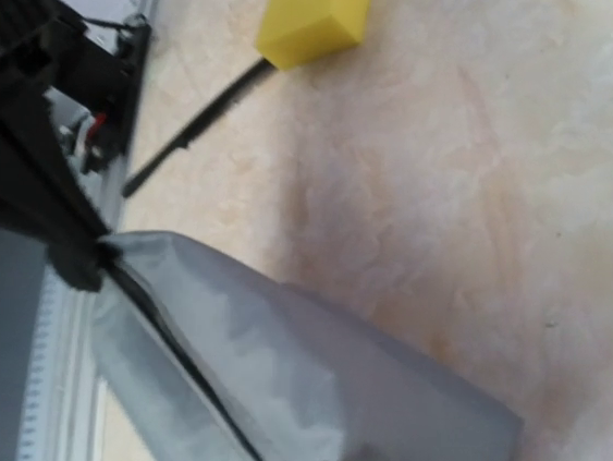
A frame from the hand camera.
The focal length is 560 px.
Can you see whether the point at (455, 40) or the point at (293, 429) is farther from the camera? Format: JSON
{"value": "point at (455, 40)"}
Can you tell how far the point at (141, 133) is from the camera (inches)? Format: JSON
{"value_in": 19.8}
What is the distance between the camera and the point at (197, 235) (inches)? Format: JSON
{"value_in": 14.6}
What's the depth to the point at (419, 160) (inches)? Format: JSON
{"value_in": 10.7}
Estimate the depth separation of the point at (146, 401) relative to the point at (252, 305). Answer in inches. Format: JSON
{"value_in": 1.1}
